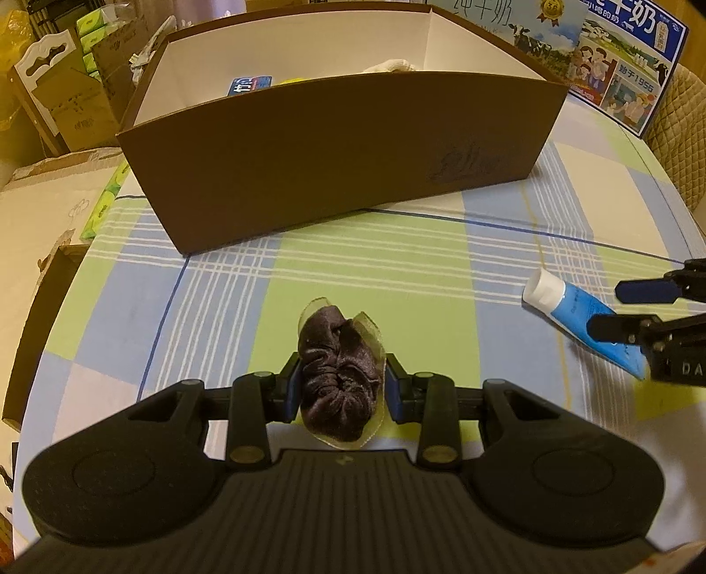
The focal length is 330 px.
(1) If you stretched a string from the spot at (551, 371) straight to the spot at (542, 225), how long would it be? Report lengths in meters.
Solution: 0.141 meters
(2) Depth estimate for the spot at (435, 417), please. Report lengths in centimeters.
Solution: 7.8 centimeters
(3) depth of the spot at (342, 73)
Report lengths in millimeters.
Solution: 379 millimeters
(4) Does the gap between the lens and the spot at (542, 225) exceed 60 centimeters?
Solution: Nope
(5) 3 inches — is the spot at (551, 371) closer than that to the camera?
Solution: Nope
